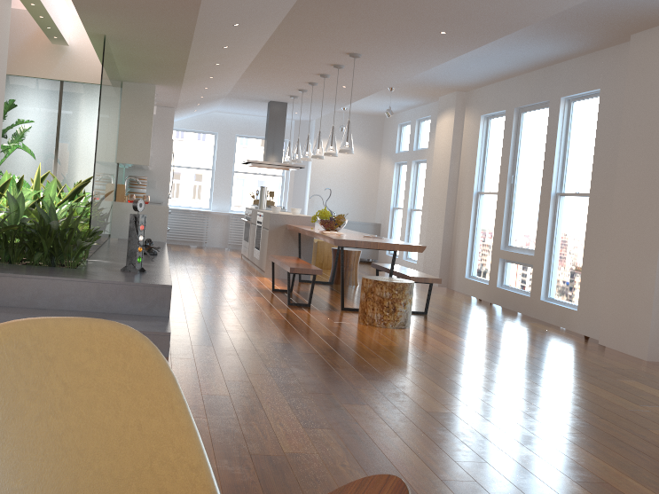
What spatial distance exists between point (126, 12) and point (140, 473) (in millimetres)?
4687

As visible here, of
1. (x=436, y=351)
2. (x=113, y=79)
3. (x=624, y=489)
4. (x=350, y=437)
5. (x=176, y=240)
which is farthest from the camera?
(x=176, y=240)

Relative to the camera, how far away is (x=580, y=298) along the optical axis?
7678mm

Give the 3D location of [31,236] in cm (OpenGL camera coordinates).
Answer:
(-222, 8, -573)

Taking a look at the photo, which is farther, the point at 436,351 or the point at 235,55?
the point at 235,55

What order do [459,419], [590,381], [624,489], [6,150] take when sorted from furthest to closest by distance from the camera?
1. [6,150]
2. [590,381]
3. [459,419]
4. [624,489]

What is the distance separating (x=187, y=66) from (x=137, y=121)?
1836 millimetres

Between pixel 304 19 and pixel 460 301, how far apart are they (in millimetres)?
4251

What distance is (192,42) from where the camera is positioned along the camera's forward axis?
256 inches

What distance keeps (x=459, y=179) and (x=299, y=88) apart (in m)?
2.52

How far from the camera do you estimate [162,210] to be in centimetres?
952

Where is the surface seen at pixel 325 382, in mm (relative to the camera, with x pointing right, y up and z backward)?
(-22, -776, -4528)

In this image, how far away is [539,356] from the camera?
20.2 ft

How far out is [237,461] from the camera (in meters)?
3.04

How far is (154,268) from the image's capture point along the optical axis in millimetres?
6336

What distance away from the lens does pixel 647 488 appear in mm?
3262

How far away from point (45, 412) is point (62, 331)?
0.18m

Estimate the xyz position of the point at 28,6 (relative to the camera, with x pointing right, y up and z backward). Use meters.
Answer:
(-2.99, 2.39, -7.60)

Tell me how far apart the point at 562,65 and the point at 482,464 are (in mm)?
6001

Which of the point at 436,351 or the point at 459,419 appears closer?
the point at 459,419

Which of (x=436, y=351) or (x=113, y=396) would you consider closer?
(x=113, y=396)

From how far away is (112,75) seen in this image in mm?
7582

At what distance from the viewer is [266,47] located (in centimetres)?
783
